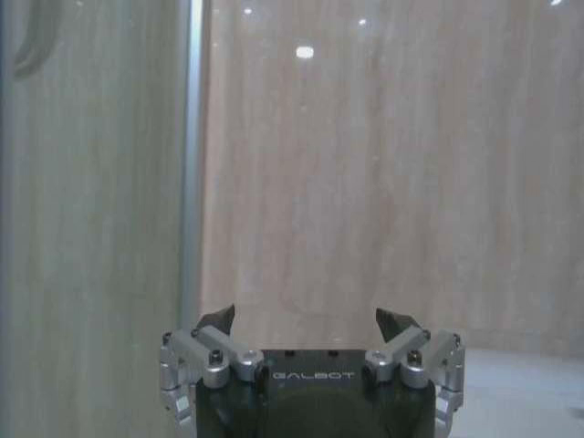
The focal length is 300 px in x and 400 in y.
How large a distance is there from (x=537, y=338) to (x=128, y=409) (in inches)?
32.07

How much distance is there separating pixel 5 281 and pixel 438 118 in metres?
0.895

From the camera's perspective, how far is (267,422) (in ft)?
0.322

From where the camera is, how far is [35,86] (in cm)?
60.7

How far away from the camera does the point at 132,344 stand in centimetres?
59.1

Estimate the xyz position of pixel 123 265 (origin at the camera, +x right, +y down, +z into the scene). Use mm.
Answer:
(-347, 62, 595)

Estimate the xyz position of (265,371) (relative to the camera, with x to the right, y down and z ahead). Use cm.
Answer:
(-1.2, 4.4, 11.8)

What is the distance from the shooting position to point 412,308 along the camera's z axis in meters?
0.592

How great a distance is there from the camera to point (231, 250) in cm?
59.6

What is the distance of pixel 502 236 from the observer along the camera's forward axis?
57.7cm

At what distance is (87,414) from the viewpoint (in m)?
0.588

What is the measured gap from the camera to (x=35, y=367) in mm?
591

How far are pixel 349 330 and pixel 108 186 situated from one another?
1.748 feet

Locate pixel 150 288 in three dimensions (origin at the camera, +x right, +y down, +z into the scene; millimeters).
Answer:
(-292, 96, 593)

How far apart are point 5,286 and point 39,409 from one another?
0.648 ft

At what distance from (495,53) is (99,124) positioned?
79.0 cm

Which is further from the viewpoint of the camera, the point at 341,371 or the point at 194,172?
the point at 194,172

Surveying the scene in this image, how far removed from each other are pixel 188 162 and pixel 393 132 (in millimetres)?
401

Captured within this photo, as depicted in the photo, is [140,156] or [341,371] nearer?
[341,371]

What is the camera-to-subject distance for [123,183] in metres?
0.598
